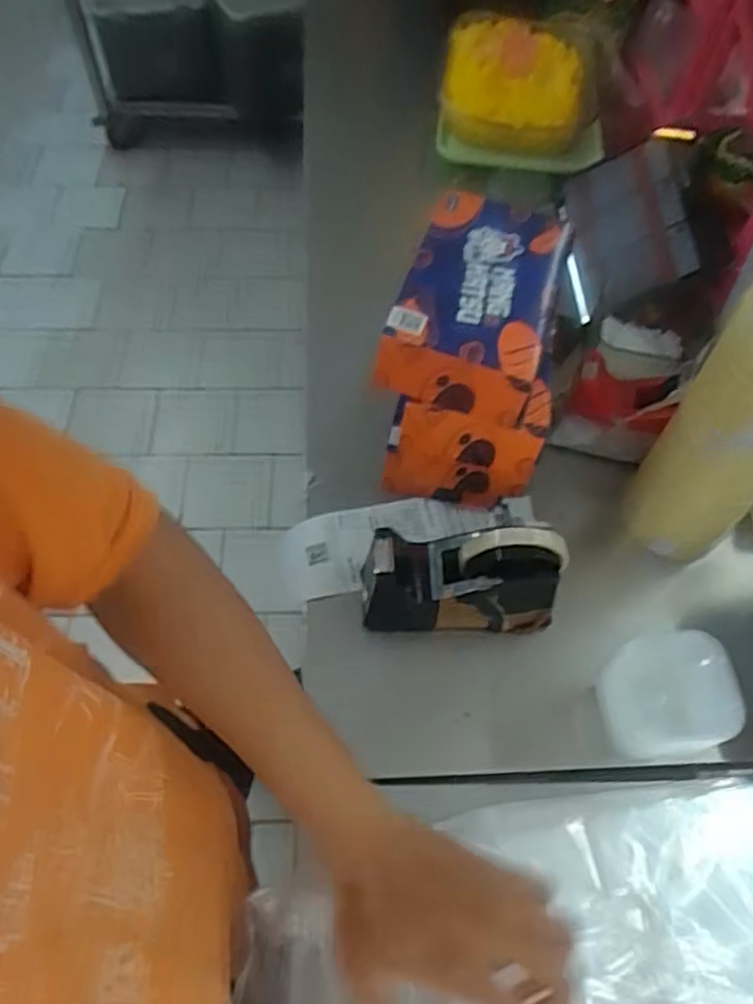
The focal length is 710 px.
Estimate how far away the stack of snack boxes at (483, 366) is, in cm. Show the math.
Edges: (483, 196), (451, 501)
Real size ~ 26.0 cm
Size in pixels = sqrt((483 - 451)**2 + (501 - 196)**2) = 307 px
Distance from the camera = focal length * real size / size in pixels = 710 * 26.0 / 307 = 60.1 cm
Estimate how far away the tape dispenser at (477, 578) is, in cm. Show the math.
Edges: (361, 578), (560, 578)
Real size ~ 16.1 cm
Size in pixels = 560 - 361 = 199 px
Distance from the camera = focal length * real size / size in pixels = 710 * 16.1 / 199 = 57.4 cm
